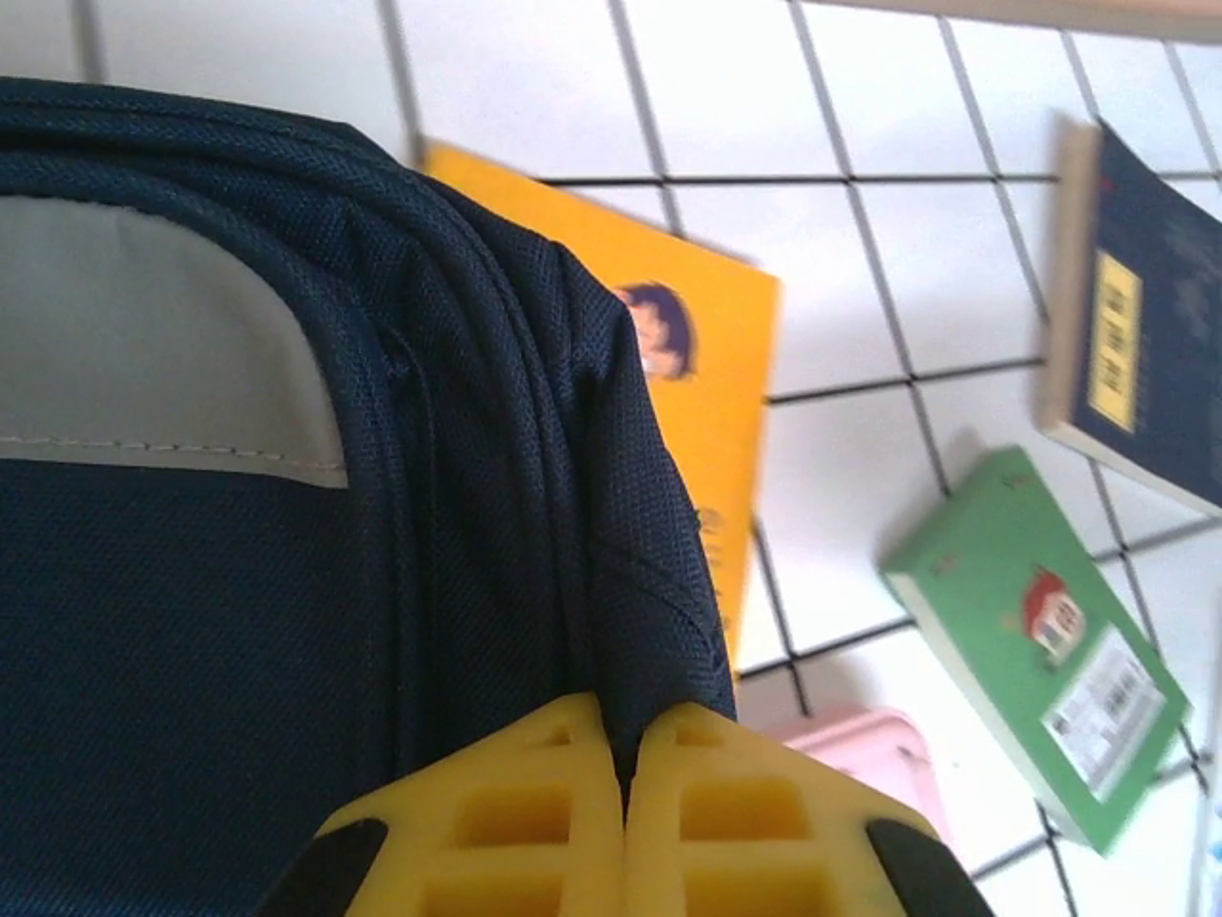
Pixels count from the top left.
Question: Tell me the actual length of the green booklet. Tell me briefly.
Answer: Tip to tip, the green booklet measures about 5.8 in.

